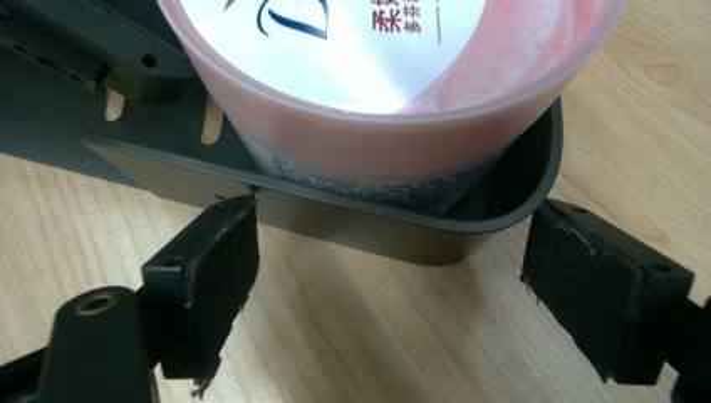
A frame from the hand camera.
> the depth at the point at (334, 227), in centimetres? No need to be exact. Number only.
9
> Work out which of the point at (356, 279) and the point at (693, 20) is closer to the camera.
point at (356, 279)
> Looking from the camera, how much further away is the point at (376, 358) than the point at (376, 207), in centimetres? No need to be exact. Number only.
4
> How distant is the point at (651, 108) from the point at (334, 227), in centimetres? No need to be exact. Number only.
14
